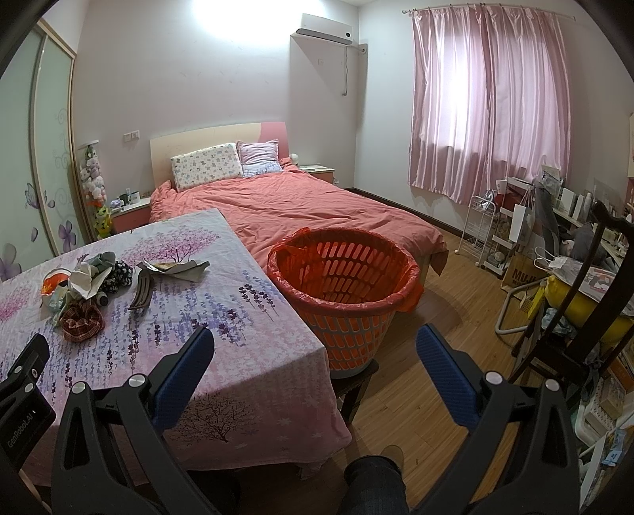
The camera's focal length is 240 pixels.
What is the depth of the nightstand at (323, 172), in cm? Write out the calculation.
True size: about 36.0 cm
Endpoints: (305, 166), (334, 177)
Apparent size = sqrt((334 - 305)^2 + (177 - 166)^2) = 31 px
Depth = focal length * true size / apparent size = 240 * 36.0 / 31 = 278.7 cm
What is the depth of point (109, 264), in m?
0.284
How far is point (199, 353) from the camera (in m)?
0.089
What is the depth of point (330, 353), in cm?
39.4
